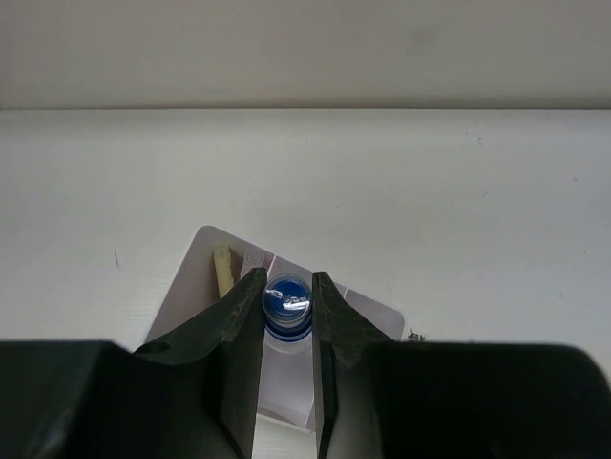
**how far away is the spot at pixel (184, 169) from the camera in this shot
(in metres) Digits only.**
0.404

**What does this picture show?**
Two dark gripper fingers hold a round, blue-topped object over a pale tray with compartments, which has a yellowish stick-like item in it.

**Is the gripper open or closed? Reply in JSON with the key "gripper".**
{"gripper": "closed"}

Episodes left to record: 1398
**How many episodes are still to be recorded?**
There are 1398 episodes left to record.

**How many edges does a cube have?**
A cube has 12 edges.

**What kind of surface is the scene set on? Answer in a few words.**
A plain white surface

